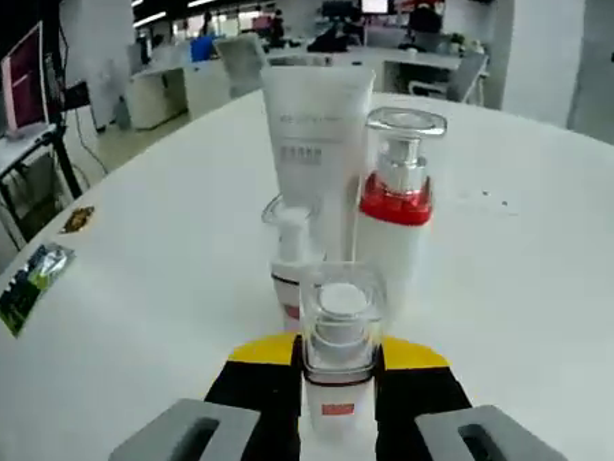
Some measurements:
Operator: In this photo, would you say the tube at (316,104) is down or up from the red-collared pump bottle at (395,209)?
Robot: up
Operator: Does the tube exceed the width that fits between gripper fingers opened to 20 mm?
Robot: yep
